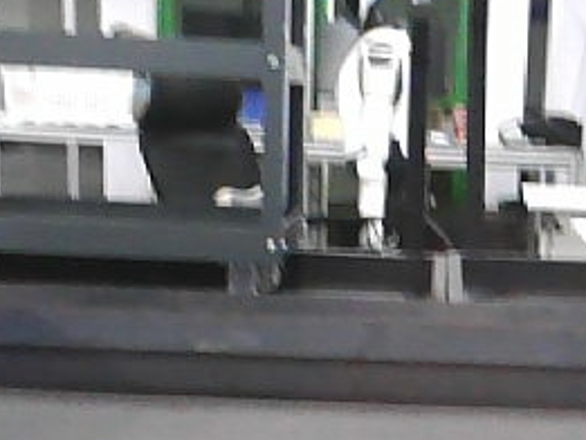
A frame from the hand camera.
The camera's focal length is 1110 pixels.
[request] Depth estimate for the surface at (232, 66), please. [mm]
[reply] 1634
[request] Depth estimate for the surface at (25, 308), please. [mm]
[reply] 1071
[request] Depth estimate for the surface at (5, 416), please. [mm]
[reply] 1000
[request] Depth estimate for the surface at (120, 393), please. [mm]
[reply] 1055
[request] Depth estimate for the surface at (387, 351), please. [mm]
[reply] 1016
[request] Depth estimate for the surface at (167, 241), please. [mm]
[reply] 1703
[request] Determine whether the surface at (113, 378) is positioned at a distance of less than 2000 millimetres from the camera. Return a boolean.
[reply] true
